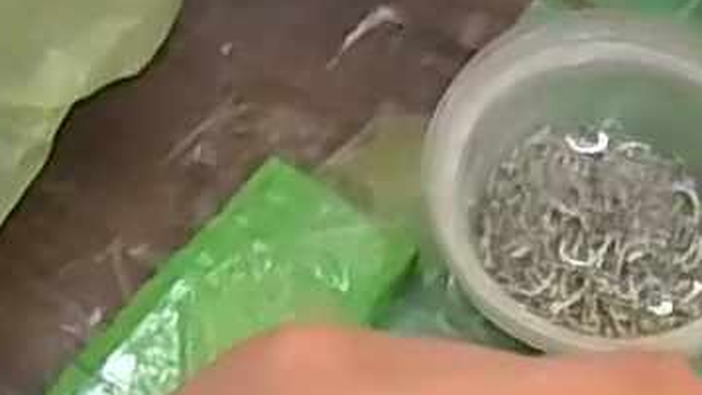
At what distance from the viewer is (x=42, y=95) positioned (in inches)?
13.98

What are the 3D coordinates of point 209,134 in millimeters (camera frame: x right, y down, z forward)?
(-45, -20, 396)

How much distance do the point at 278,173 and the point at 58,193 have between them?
6.9 centimetres

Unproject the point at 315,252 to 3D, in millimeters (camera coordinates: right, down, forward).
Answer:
(-10, 16, 352)

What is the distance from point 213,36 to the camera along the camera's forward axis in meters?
0.411

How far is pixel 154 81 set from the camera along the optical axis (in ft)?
1.315

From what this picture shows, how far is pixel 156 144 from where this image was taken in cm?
39.3

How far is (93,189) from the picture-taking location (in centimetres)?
38.6

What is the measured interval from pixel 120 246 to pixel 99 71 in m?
0.053

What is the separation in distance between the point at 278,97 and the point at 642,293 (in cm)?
13.9

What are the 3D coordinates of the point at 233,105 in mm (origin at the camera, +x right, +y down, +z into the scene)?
(-38, -30, 401)

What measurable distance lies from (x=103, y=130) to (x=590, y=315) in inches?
6.49

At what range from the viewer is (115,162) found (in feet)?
1.278

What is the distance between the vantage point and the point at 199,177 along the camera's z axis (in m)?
0.388

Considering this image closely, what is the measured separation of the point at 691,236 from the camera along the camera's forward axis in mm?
333

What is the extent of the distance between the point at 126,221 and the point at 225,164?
0.115ft

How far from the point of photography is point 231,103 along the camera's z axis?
401 mm

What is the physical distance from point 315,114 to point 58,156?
0.266 ft
